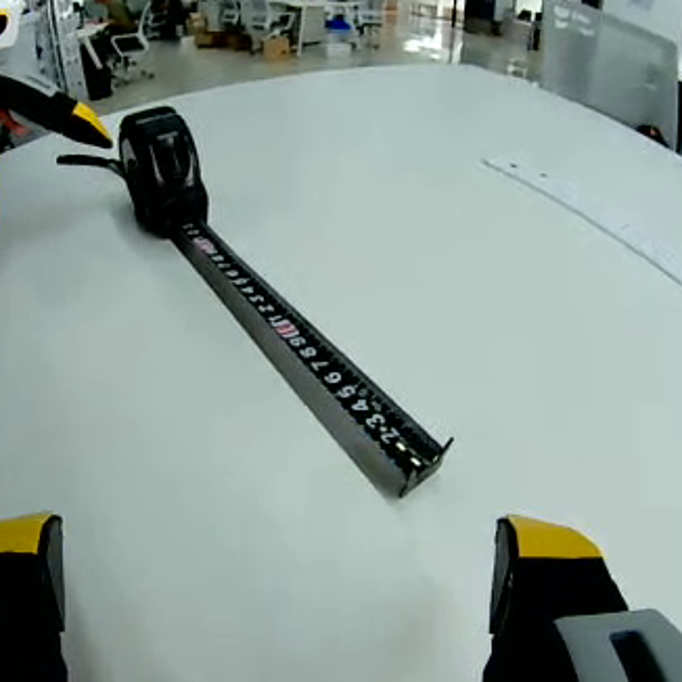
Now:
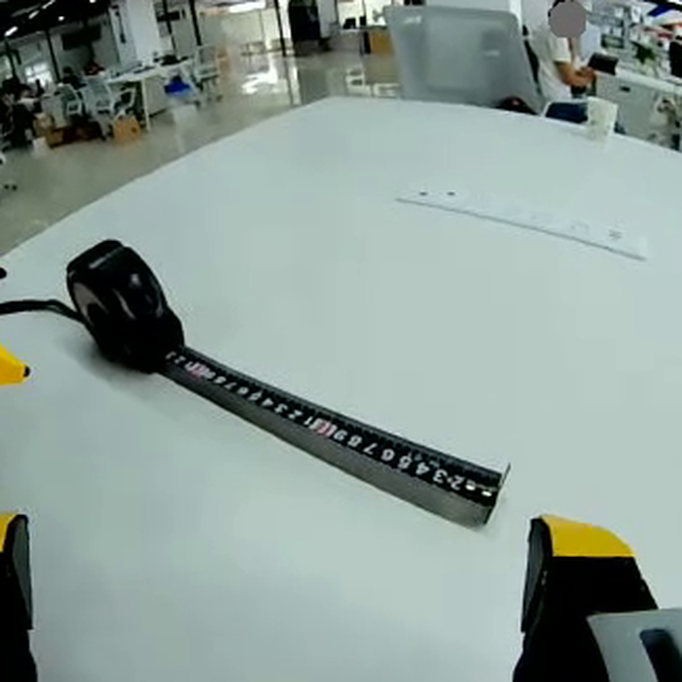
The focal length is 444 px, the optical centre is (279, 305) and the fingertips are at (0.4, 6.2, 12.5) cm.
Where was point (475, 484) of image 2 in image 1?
[408, 446]
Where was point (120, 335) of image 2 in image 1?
[145, 195]
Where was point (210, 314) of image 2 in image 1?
[249, 208]
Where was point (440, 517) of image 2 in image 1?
[358, 468]
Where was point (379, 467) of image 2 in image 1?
[319, 389]
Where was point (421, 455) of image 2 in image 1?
[367, 391]
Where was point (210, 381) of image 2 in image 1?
[208, 257]
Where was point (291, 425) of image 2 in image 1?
[257, 317]
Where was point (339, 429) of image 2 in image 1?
[300, 336]
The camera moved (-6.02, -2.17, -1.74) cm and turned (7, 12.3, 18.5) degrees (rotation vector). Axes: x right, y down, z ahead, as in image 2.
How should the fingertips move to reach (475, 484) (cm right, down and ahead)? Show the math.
Match in image 1: (408, 446)
Lens distortion: too large to triangulate
Estimated depth ≈ 18.8 cm
Right of the camera ≈ 9.5 cm
Down from the camera ≈ 8.7 cm
From the fingertips = (right, down, depth) - fingertips = (9.5, 8.7, 18.8) - (0.4, 6.2, 12.5) = (9.1, 2.5, 6.3) cm
Would closing now pinch that exact spot? no
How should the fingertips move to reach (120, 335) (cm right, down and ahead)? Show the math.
Match in image 1: (145, 195)
Lens distortion: small
With the camera's turn undone = (145, 195) rotated by (-7, -12.3, -18.5) degrees = (14, 310)
Disparity in x = 14 - 120 = -106 px
Pixels from centre = 14 - 279 = -265 px
Depth = (focal length × move right - pixels from centre × move ahead) / disparity = (444 × (-6.02) - (-265) × (-1.74)) / (-106) = (-2672.88 - 461.1) / (-106) = -3133.98 / (-106) = 29.6 cm
Right of the camera ≈ -11.1 cm
Down from the camera ≈ 2.1 cm
From the fingertips = (right, down, depth) - fingertips = (-11.1, 2.1, 29.6) - (0.4, 6.2, 12.5) = (-11.5, -4.1, 17.1) cm
Would closing now pinch that exact spot? no
